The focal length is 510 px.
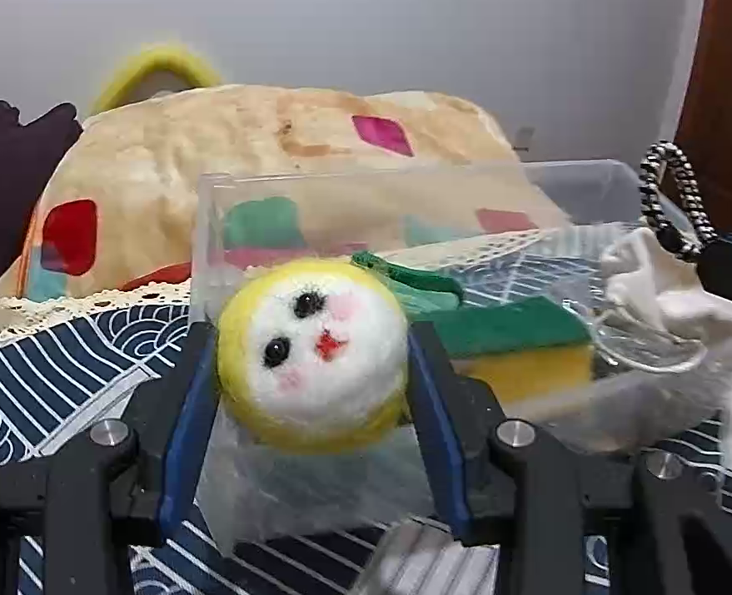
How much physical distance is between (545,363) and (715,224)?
89.66 inches

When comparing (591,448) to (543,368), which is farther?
(591,448)

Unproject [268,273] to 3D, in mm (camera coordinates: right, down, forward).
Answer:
(-23, -6, 121)

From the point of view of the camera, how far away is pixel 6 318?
0.26 meters

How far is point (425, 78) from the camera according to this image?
1554 mm

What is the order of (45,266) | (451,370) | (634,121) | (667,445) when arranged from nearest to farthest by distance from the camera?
(451,370) → (667,445) → (45,266) → (634,121)

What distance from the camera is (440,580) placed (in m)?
0.17

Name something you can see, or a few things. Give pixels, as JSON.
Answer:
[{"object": "clear plastic bin", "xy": [589, 177]}]

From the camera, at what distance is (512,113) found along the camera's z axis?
1744 millimetres

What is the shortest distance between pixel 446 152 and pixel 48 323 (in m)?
0.64

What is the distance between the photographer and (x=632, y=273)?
0.714 ft

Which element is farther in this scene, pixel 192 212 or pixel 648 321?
pixel 192 212

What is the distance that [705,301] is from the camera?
199 mm

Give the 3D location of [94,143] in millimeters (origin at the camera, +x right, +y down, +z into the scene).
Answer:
(-360, -196, 589)

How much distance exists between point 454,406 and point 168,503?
0.169 feet

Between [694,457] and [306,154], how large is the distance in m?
0.56

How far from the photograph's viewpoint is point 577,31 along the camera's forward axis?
5.288 ft

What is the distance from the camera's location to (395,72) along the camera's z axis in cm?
150.7
